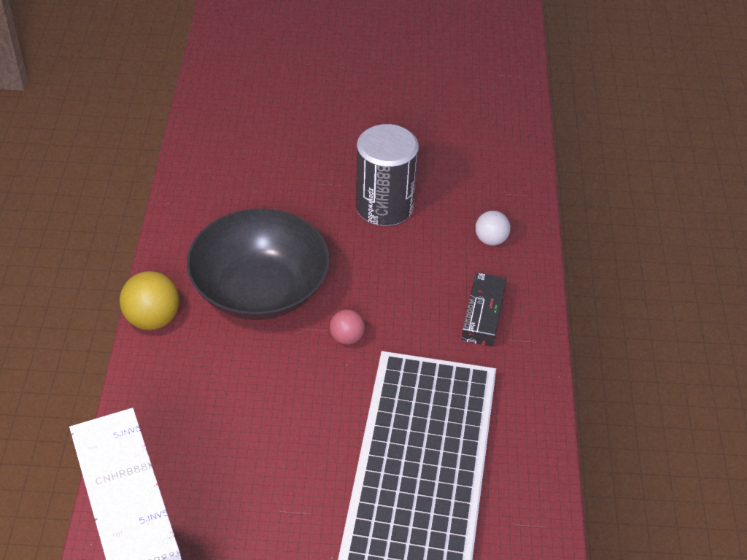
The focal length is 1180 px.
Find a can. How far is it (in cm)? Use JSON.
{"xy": [386, 174], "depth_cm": 140.9}
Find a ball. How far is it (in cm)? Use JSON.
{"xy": [149, 300], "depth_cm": 131.3}
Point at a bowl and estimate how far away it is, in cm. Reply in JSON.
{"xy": [257, 263], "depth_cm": 142.7}
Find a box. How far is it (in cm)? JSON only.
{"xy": [484, 309], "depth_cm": 136.6}
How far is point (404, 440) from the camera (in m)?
1.251
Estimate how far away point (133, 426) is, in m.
1.034
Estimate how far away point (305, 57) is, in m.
1.696
